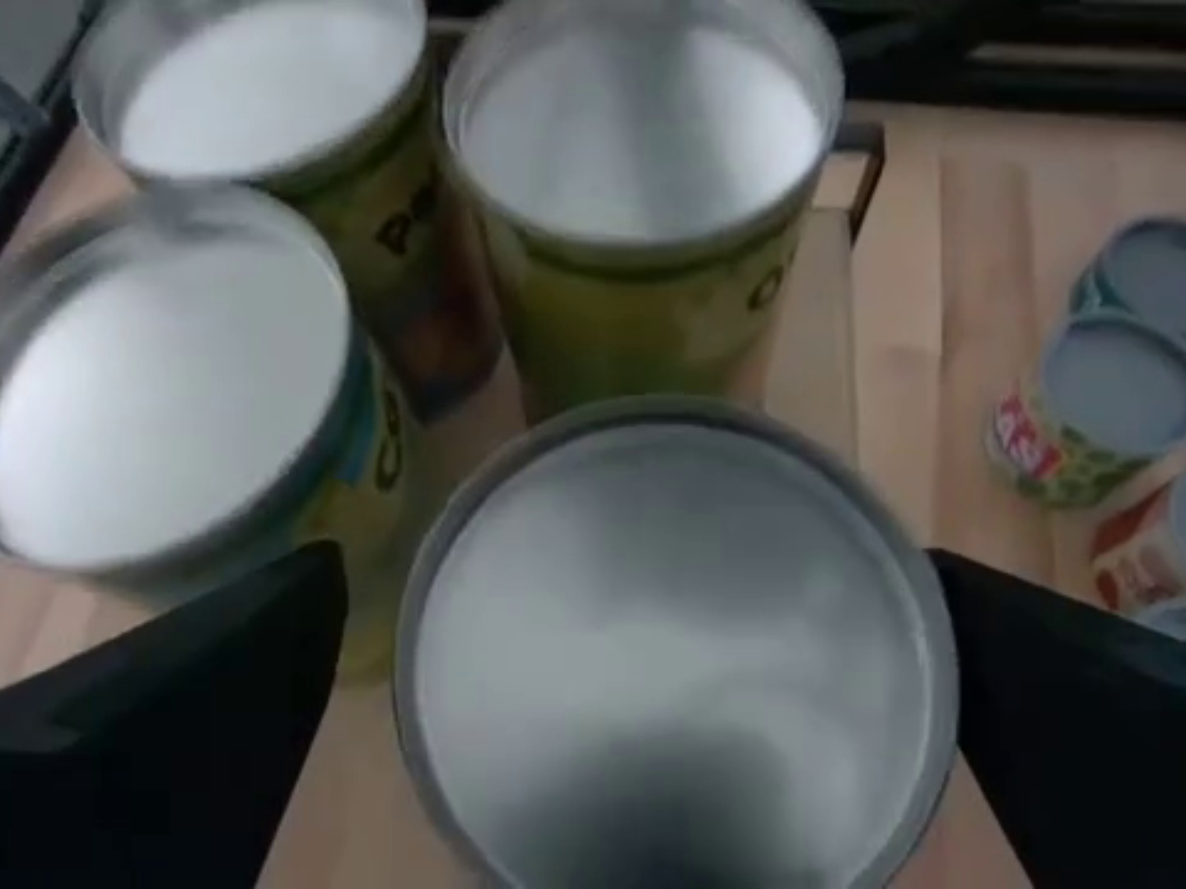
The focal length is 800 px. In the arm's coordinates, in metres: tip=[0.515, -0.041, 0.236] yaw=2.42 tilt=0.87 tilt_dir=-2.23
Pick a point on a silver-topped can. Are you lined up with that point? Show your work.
Silver-topped can: at (670, 648)
Where the gripper would land if lowered vertically: (645, 590)
Gap right in the image: about 0.002 m
Gap up in the image: about -0.011 m
Image right, in the arm's axes = (cos(yaw), sin(yaw)) = (cos(2.42), sin(2.42)) = (-0.751, 0.661)
Image up, in the arm's axes = (-sin(yaw), cos(yaw)) = (-0.661, -0.751)
Move = gap right * image right + gap up * image up = 0.002 * (-0.751, 0.661) + (-0.011) * (-0.661, -0.751) = (0.006, 0.010) m
Target = tip + move = (0.515, -0.041) + (0.006, 0.010) = (0.521, -0.031) m
Length of the move = sqrt(0.006^2 + 0.010^2) = 0.012 m
Lined up (within 0.02 m)? 0.012 < 0.02, so yes
